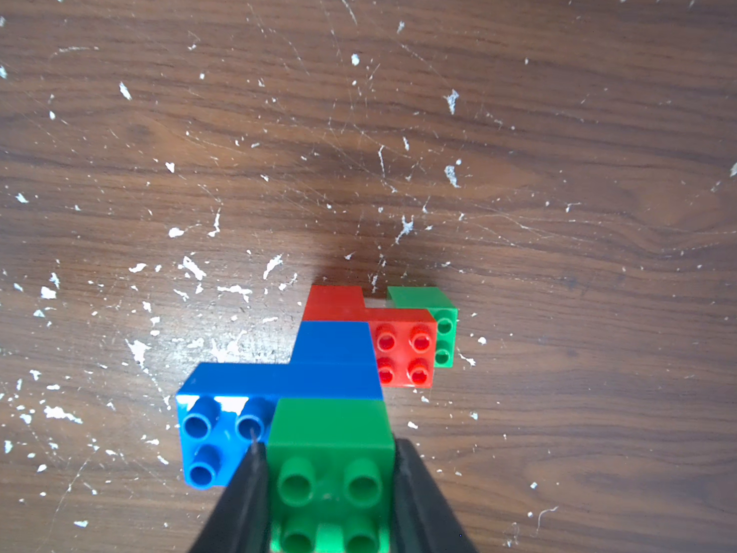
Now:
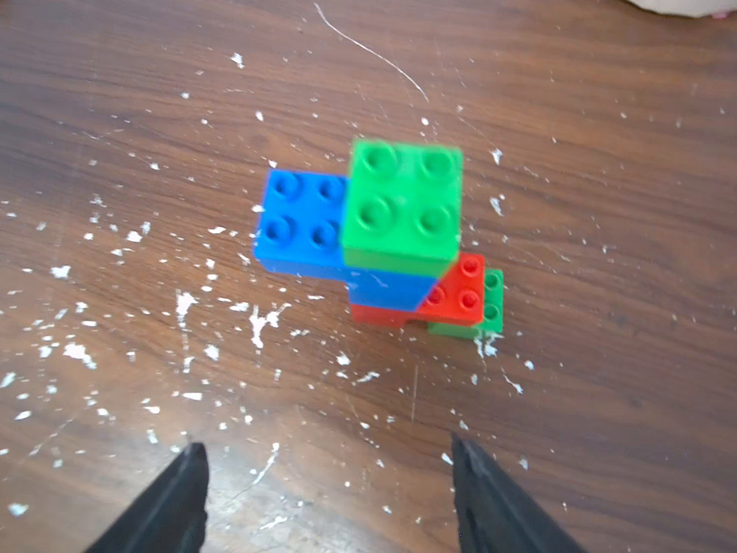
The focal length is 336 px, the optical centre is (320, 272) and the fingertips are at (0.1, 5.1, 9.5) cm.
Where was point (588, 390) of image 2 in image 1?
[533, 351]
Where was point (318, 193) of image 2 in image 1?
[237, 433]
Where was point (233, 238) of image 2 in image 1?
[160, 274]
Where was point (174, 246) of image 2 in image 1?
[98, 294]
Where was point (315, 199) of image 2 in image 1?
[235, 440]
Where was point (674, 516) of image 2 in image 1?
[586, 425]
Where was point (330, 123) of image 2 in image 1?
[225, 86]
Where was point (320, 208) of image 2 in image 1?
[243, 447]
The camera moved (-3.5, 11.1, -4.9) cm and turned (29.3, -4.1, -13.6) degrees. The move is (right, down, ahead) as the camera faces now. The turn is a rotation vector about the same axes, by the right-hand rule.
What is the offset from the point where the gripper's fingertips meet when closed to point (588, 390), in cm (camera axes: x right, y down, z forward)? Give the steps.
Match in image 1: (533, 351)
Lens distortion: small
Corrected for the turn = (533, 351) rotated by (-29.3, 4.1, 13.6) degrees = (601, 680)
Parallax in y = 680 - 390 = 290 px
Pixels from centre = 680 - 272 = 408 px
Depth = (focal length * move down - pixels from centre * move ahead) / parallax = (336 * 11.1 - 408 * (-4.9)) / 290 = (3729.6 - (-1999.2)) / 290 = 5728.8 / 290 = 19.8 cm
Right of the camera ~ 15.8 cm
Down from the camera ~ 6.5 cm
Offset = (right, down, depth) - fingertips = (15.8, 6.5, 19.8) - (0.1, 5.1, 9.5) = (15.7, 1.4, 10.3) cm
Between the fingers? no
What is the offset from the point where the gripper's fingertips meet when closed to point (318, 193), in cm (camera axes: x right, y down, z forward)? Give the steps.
Match in image 1: (237, 433)
Lens distortion: small
Corrected for the turn = (237, 433) rotated by (-29.3, 4.1, 13.6) degrees = (147, 694)
Parallax in y = 694 - 193 = 501 px
Pixels from centre = 694 - 272 = 422 px
Depth = (focal length * move down - pixels from centre * move ahead) / parallax = (336 * 11.1 - 422 * (-4.9)) / 501 = (3729.6 - (-2067.8)) / 501 = 5797.4 / 501 = 11.6 cm
Right of the camera = (x - centre x) * depth / focal length = (318 - 320) * 11.6 / 336 = -0.1 cm
Down from the camera = (y - centre y) * depth / focal length = (193 - 272) * 11.6 / 336 = -2.7 cm
Offset = (right, down, depth) - fingertips = (-0.1, -2.7, 11.6) - (0.1, 5.1, 9.5) = (-0.2, -7.8, 2.1) cm
Between the fingers? no
